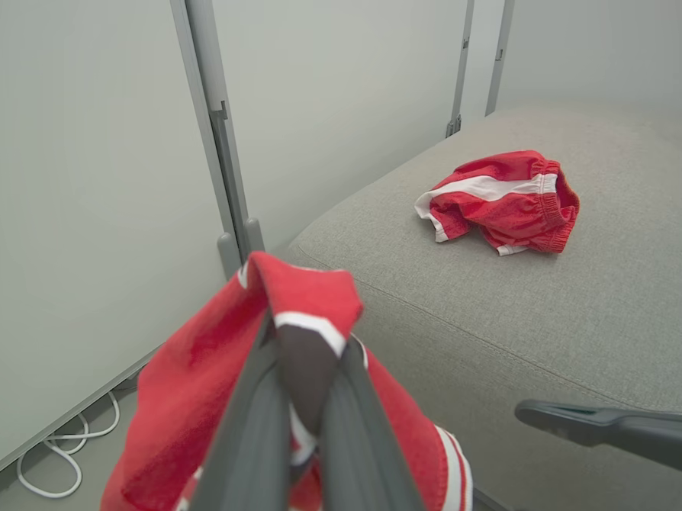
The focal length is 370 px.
<question>Would the red garment at pixel (507, 193) be cut away before the middle if you cropped the photo bit by bit from its right side?</question>
<answer>yes</answer>
<question>Suppose a robot must pull the red garment at pixel (507, 193), not push it, so it lines up with the image centre. Which side of the red garment at pixel (507, 193) should the gripper hold, right or left?</question>
<answer>left</answer>
